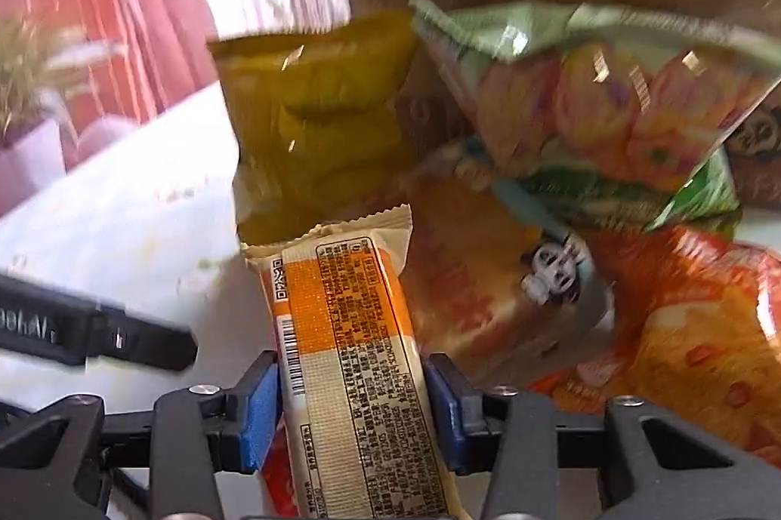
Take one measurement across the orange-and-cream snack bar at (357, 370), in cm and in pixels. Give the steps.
Real size ≈ 3.2 cm
Edge pixels: (282, 381), (421, 361)
Apparent size = √((421 − 282)² + (381 − 361)²) = 140 px
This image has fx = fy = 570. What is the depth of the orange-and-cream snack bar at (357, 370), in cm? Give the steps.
Distance from the camera = focal length × real size ÷ apparent size = 570 × 3.2 ÷ 140 = 13.0 cm
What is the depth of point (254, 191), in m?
0.288
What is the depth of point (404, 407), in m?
0.117
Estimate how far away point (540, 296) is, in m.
0.206
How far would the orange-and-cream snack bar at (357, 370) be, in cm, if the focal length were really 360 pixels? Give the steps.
Distance from the camera = focal length × real size ÷ apparent size = 360 × 3.2 ÷ 140 = 8.2 cm
